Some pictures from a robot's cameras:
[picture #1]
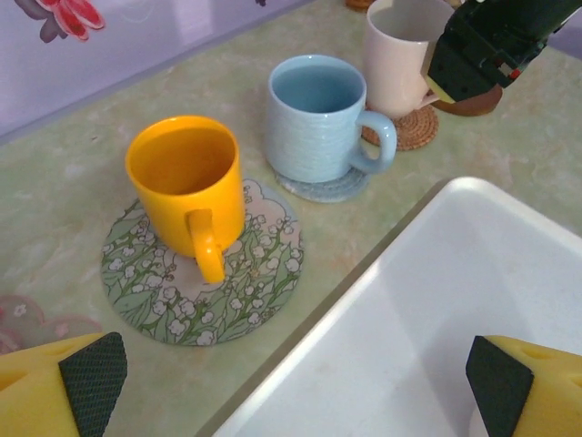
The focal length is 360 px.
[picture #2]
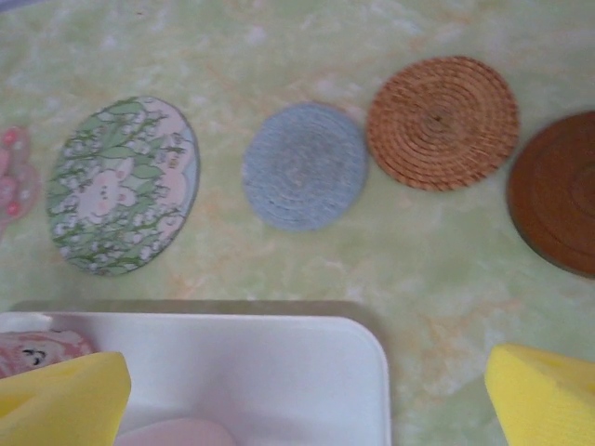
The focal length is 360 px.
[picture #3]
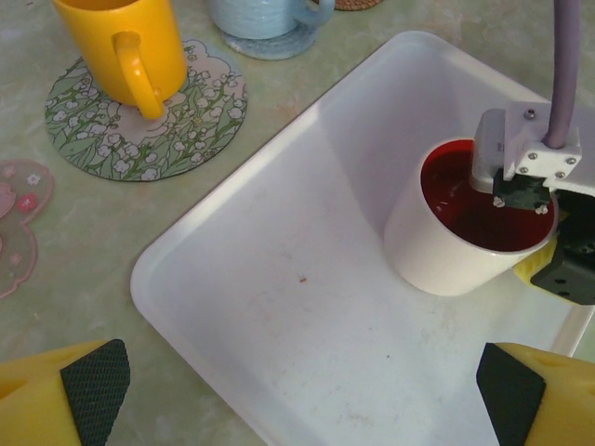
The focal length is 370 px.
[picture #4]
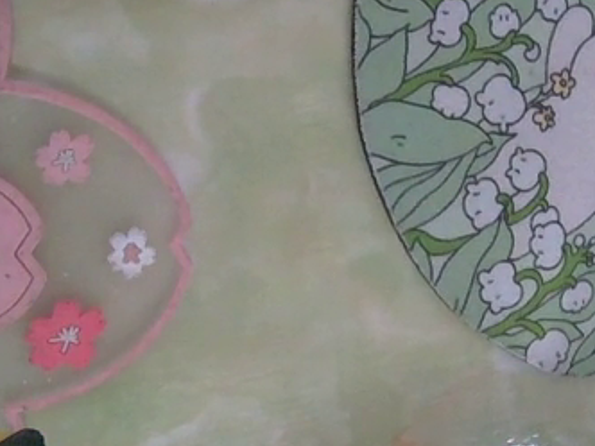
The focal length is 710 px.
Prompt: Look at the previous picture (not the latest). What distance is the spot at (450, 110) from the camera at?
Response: Depth: 348mm.

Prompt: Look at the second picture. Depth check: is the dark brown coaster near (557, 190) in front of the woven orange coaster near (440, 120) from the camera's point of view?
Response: yes

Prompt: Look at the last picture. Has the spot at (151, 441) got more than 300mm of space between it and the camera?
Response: no

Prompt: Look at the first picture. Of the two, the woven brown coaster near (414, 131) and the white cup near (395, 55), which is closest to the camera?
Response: Closer: the white cup

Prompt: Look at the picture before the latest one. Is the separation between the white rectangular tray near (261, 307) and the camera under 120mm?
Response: no

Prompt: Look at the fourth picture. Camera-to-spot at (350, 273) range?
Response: Somewhere near 167mm.

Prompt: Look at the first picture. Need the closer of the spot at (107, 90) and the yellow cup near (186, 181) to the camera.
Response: I'd say the yellow cup near (186, 181).

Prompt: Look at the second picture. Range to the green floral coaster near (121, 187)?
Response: Approximately 347mm.

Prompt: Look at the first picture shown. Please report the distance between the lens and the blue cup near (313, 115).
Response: I'd estimate 300mm.

